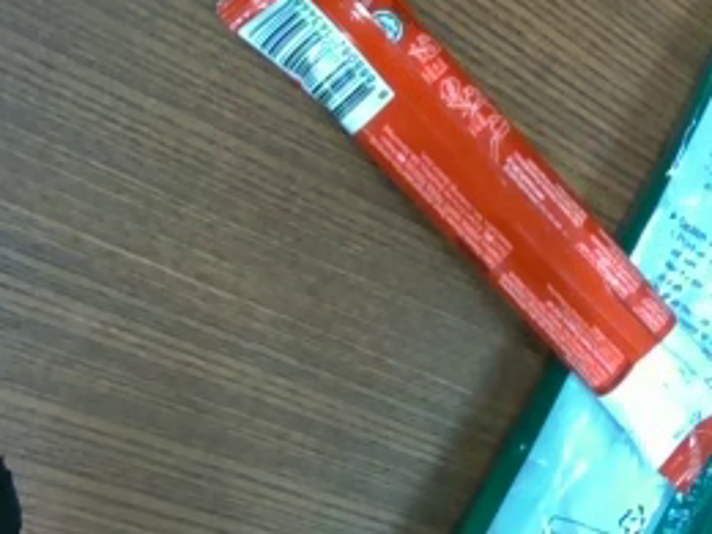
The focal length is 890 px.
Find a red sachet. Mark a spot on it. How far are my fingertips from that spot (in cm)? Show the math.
Where the fingertips would meet: pixel (471, 489), depth ≈ 9.5 cm
Red sachet: pixel (453, 154), depth ≈ 19.9 cm
Forward = object depth - fingertip depth = 19.9 - 9.5 = 10.4 cm
Right of the fingertips ≈ -0.5 cm
Down from the fingertips ≈ -3.8 cm
Straight-line distance = √(forward² + right² + down²) = √(10.4² + (-0.5)² + (-3.8)²) = 11.1 cm
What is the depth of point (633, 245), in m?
0.22
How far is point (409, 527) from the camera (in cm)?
21.8
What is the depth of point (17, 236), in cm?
17.9
